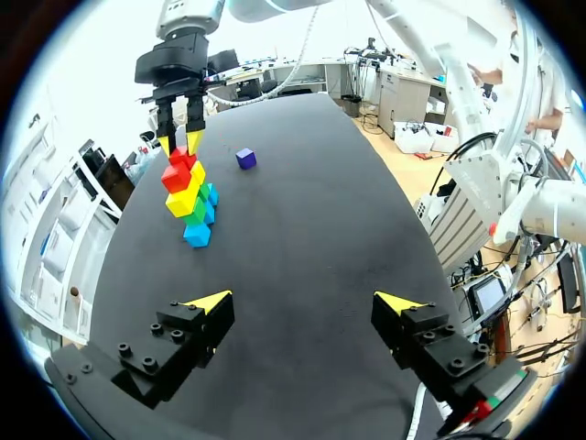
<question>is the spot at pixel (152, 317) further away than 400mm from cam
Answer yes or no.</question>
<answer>No.</answer>
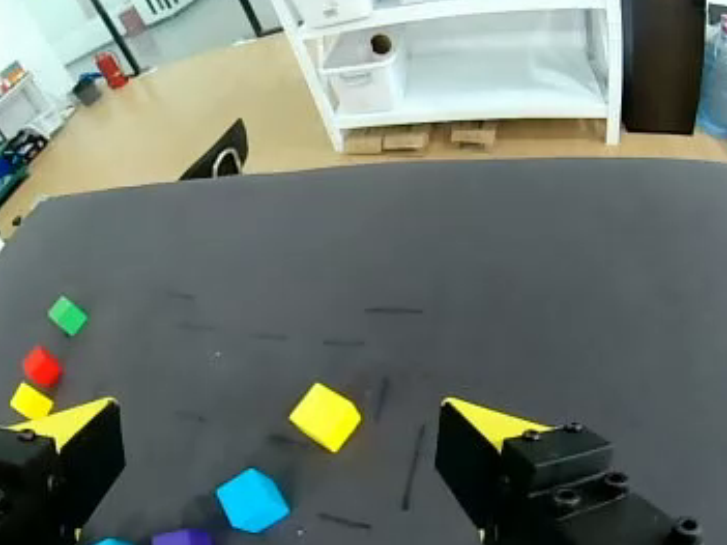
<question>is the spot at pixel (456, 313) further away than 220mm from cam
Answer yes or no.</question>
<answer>Yes.</answer>
